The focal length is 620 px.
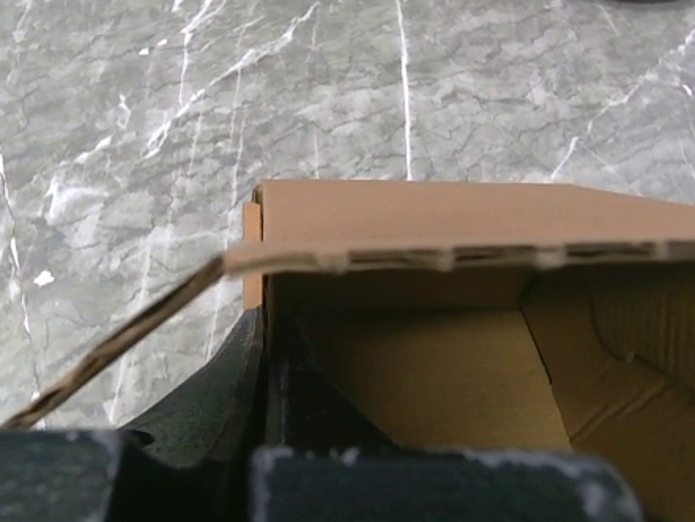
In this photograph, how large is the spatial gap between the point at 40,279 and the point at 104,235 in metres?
0.029

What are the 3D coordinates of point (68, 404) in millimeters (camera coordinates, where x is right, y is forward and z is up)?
(-93, 199, -48)

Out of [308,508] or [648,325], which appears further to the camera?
[648,325]

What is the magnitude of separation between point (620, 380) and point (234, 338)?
12.2 centimetres

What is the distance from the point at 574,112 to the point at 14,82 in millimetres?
263

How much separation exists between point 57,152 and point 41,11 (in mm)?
85

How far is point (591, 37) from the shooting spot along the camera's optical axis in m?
0.345

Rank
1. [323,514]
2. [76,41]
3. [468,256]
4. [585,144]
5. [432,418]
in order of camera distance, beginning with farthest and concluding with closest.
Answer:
[585,144], [76,41], [432,418], [468,256], [323,514]

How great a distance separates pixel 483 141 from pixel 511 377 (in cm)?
11.7

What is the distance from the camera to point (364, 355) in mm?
227

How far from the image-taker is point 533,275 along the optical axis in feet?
0.725

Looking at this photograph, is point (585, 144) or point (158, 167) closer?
point (158, 167)

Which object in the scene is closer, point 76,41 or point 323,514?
point 323,514

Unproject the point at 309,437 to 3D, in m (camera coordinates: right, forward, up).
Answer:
(-0.005, 0.078, -0.022)

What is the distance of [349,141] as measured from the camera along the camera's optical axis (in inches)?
10.90

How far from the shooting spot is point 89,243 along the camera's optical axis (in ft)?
0.750

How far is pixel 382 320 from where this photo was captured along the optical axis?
0.233m

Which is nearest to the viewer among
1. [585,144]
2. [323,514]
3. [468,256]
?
[323,514]

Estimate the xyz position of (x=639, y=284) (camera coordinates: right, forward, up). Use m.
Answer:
(0.077, 0.169, -0.006)

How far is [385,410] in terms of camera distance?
0.720ft

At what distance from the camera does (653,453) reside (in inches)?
6.78

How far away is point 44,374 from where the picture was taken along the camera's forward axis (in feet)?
0.665

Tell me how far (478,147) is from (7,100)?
0.689 ft
